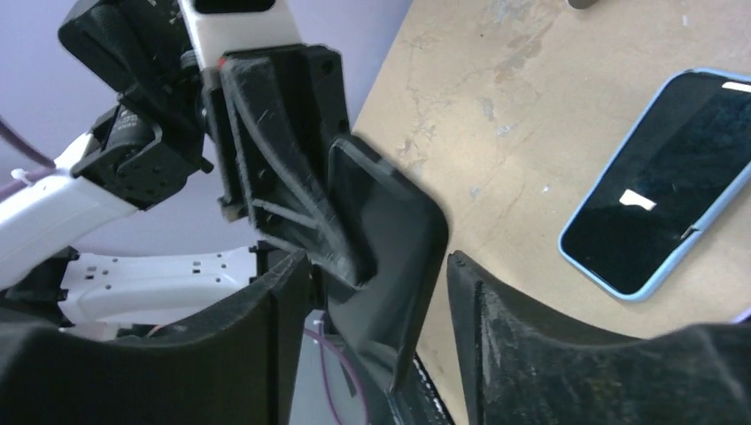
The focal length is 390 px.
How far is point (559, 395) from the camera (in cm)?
6.1
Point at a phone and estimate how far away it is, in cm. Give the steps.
Position in the image: (677, 173)
Opposite edges: (623, 143), (718, 214)
Size in the image = √((718 - 623)² + (214 - 143)²) = 119 px
Physical size ≈ 7.6 cm
Depth = focal length × physical size / size in the image = 390 × 7.6 / 119 = 24.9 cm
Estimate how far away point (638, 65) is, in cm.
29.0
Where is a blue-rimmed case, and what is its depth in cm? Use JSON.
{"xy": [723, 199], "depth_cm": 22.2}
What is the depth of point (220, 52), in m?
0.191
